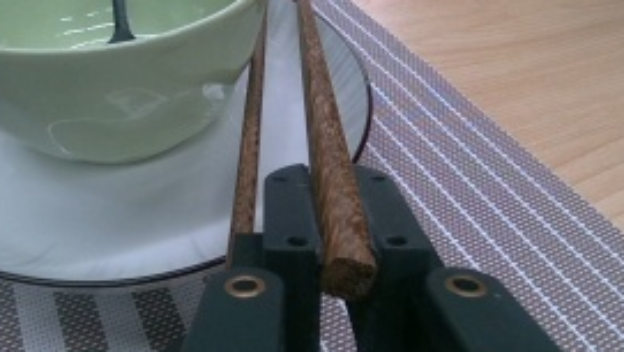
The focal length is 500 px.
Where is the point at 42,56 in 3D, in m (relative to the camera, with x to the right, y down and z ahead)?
(-0.066, -0.029, 0.117)

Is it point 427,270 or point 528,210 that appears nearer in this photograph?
point 427,270

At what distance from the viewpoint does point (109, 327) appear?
0.148 m

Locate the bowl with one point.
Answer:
(70,31)

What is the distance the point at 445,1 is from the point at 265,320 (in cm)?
30.0

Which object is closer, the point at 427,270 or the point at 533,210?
the point at 427,270

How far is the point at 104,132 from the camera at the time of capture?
153mm

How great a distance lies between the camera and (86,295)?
15.5 centimetres

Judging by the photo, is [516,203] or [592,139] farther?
[592,139]

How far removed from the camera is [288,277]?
3.04 inches

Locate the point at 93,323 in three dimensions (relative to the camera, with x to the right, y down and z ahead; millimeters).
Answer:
(-68, 46, 149)

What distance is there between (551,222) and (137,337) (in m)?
0.158

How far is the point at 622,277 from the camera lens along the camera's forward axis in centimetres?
18.5

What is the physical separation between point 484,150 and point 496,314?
0.169 meters

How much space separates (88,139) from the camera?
0.504ft

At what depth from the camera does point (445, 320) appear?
0.218ft

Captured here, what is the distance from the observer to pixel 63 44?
0.200 metres
